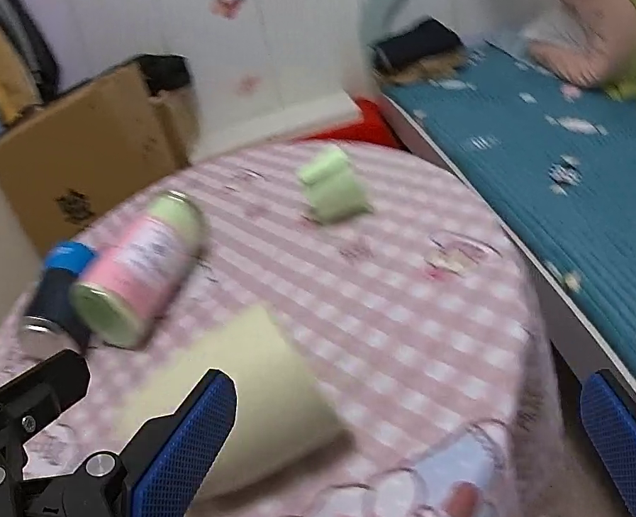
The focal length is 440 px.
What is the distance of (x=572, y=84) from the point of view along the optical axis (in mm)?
1214

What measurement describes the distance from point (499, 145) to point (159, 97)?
44.72 inches

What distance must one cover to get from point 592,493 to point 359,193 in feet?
2.65

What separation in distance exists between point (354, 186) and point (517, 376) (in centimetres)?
20.8

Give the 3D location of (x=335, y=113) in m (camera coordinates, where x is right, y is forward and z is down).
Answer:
(0.050, 1.536, -0.529)

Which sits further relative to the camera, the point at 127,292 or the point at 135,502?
the point at 127,292

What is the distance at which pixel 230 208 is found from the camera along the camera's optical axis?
1.563ft

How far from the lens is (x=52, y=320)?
12.33 inches

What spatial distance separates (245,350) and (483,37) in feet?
6.34

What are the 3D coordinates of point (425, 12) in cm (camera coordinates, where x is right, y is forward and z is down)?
(40.4, 157.7, -103.3)

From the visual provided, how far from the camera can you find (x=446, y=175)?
40.4 cm

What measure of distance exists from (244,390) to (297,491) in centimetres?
7.2

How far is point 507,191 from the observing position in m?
0.84

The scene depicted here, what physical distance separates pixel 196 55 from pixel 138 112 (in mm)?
565

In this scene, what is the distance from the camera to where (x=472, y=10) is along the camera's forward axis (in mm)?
1583

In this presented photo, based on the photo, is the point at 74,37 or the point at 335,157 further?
the point at 74,37

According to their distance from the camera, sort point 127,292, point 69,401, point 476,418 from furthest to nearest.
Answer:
1. point 127,292
2. point 476,418
3. point 69,401

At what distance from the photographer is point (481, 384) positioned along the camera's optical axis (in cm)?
22.4

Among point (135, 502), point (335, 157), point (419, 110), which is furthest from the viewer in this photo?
point (419, 110)

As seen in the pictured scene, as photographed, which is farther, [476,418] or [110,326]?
[110,326]

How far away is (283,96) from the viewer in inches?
69.18

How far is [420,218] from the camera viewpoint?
0.36 m

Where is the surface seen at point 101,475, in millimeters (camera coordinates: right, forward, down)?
(-46, 72, 42)
